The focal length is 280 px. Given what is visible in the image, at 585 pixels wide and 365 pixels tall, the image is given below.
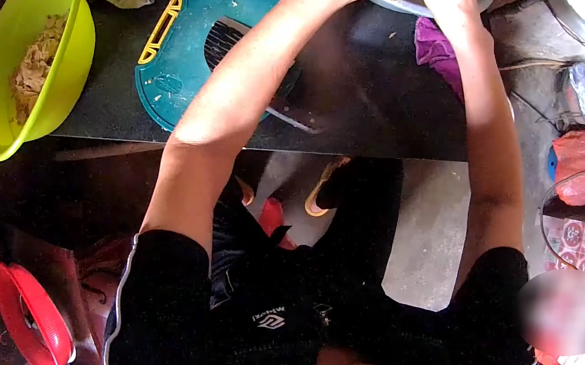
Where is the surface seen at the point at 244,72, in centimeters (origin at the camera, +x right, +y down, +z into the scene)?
(-4.6, -10.0, 23.9)

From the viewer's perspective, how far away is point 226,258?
514mm

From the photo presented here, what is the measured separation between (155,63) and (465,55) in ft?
1.480

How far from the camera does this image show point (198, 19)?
0.385 meters

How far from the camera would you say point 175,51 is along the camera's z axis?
0.390 m

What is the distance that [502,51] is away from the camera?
99.4 cm

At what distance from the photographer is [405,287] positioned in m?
1.103

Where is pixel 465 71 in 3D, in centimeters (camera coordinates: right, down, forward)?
(19.0, -11.8, 24.1)

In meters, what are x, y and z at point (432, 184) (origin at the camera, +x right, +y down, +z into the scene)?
(0.603, 0.022, 1.085)

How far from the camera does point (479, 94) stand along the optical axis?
0.238 metres

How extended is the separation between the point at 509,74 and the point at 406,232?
3.316 feet

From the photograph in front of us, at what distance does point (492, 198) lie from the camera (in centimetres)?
25.2

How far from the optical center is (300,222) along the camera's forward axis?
42.38 inches

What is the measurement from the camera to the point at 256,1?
387mm

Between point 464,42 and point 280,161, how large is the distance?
84.8 cm

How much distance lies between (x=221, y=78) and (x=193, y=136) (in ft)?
0.204
